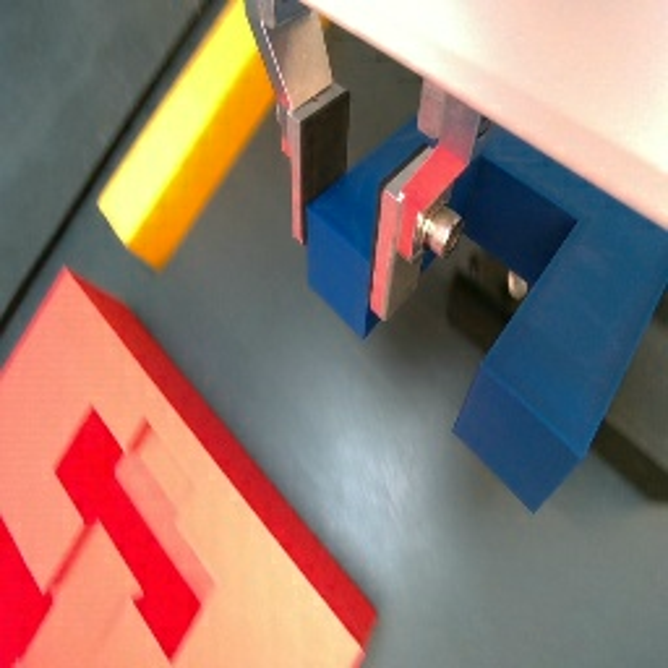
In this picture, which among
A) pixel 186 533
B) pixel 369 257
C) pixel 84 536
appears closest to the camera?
pixel 369 257

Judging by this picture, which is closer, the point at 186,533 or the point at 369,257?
the point at 369,257

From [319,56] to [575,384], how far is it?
0.372ft

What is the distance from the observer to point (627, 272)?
143 millimetres

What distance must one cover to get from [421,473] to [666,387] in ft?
0.406

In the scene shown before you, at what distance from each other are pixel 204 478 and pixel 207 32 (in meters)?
0.274

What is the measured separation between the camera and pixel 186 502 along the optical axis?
208 millimetres

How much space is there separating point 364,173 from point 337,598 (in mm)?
143

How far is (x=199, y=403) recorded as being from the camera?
0.825ft

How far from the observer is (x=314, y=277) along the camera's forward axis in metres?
0.170

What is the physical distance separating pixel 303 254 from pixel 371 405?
0.287 feet

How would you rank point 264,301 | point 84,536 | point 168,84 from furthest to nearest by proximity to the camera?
point 168,84, point 264,301, point 84,536

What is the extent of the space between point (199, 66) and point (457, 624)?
0.299 m

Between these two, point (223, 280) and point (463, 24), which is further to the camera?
point (223, 280)

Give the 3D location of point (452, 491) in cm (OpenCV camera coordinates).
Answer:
(6.8, 6.3, 21.9)

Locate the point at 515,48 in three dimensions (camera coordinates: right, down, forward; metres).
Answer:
(0.029, -0.033, 0.062)

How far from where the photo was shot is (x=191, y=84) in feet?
0.897

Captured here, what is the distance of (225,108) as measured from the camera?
27.0 cm

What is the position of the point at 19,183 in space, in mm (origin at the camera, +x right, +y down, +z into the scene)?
(-229, -86, 302)

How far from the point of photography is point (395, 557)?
22.0cm

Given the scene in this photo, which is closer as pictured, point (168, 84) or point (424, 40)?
point (424, 40)

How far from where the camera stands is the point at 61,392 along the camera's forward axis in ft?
0.751

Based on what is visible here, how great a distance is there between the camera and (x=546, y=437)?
0.118m
